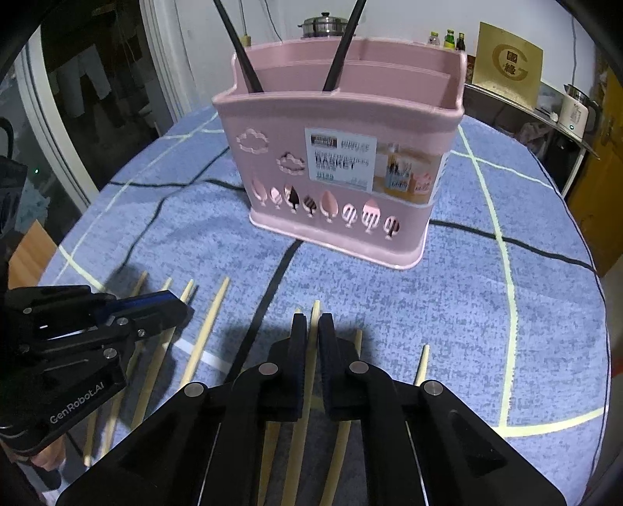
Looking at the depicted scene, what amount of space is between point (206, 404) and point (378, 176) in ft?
0.412

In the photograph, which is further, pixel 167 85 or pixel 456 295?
pixel 167 85

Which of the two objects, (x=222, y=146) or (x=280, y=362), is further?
(x=222, y=146)

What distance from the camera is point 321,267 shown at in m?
0.163

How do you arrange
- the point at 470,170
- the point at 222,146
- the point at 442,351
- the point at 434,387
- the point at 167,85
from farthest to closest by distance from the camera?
1. the point at 167,85
2. the point at 222,146
3. the point at 470,170
4. the point at 442,351
5. the point at 434,387

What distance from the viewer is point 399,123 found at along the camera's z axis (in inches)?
3.40

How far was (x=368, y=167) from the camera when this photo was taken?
0.374 feet

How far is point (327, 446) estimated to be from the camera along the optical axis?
9.7 centimetres

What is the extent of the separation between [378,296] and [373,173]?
2.96 inches

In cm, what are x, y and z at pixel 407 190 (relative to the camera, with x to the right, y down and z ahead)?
(5.0, -3.7, 11.3)

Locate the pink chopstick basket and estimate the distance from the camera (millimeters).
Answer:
(338, 164), 121 millimeters

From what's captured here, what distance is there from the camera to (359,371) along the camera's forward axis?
76 mm

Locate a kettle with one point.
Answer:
(574, 113)

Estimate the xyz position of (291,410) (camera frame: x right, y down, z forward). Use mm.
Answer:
(-6, 47, 65)

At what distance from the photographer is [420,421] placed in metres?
0.059

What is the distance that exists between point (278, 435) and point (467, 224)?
21.1 centimetres

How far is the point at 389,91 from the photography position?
10.9 centimetres

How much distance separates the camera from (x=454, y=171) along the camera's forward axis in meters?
0.224

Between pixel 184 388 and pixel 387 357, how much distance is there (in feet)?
0.343
